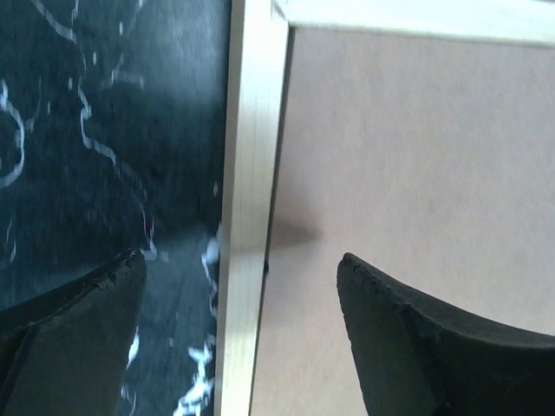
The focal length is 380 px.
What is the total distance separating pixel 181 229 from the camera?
15.3cm

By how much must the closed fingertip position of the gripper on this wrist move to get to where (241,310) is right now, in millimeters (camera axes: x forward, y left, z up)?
(19, 2, -27)

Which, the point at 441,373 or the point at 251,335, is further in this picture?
the point at 251,335

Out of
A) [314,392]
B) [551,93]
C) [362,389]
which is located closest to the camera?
[362,389]

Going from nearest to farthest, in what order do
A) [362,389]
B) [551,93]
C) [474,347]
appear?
[474,347]
[362,389]
[551,93]

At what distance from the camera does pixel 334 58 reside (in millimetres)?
134

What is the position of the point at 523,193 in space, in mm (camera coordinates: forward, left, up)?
(201, -125, 7)

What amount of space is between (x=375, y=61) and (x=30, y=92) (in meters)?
0.119

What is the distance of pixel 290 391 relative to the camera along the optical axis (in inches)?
8.11

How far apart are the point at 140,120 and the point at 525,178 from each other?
185 mm

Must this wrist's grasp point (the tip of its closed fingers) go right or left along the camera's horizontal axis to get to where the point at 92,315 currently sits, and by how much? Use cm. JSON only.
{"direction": "left", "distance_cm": 3.4}

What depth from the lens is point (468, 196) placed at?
187 millimetres

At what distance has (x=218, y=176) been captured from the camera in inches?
5.89

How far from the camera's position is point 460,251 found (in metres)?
0.203

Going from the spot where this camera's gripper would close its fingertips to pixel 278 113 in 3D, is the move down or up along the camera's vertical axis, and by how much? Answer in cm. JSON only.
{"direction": "up", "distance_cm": 5.3}

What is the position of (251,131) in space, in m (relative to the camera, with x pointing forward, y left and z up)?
(0.134, 0.009, 0.027)

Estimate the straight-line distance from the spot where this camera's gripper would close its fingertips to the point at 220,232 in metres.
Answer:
0.018

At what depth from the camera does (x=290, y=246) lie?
0.163 m

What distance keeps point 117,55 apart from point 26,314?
0.084 meters

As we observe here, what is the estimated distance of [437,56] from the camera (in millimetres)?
148

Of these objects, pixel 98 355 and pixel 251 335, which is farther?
pixel 251 335

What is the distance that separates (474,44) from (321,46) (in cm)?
6.5

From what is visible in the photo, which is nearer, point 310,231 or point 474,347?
point 474,347

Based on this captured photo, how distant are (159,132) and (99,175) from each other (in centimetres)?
2.7

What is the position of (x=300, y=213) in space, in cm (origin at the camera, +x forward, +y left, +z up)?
(15.8, -0.9, -0.2)

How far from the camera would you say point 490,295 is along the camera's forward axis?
0.231 metres

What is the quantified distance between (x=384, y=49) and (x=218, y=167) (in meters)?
0.075
